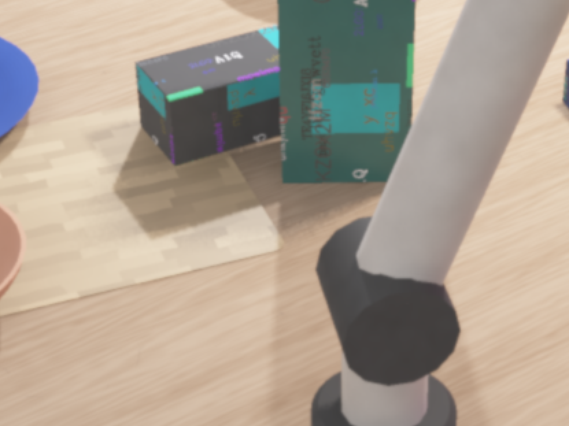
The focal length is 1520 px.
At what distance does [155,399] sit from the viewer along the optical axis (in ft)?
2.891

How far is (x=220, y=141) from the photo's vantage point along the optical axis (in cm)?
108.3

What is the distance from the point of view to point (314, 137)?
1035 mm

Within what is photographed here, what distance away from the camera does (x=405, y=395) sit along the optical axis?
2.587 ft

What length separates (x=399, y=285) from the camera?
0.740 metres

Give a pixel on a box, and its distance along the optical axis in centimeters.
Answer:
(344,45), 99.4 centimeters

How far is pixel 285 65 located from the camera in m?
1.003

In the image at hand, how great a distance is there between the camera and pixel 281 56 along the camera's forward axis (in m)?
0.999

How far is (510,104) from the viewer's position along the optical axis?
69.7 centimetres
